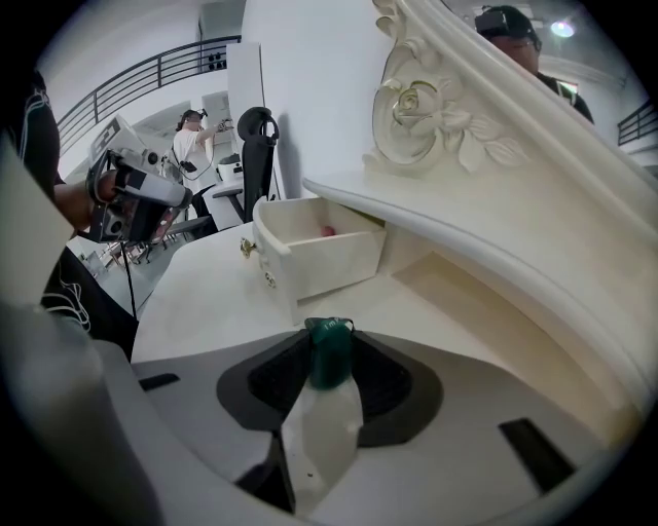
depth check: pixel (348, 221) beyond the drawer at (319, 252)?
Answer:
Yes.
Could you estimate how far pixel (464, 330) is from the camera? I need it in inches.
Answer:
4.4 in.
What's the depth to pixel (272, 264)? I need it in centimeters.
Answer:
10.7 cm.
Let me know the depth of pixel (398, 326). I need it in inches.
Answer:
5.0 in.
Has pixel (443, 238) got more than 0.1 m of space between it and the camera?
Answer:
No.
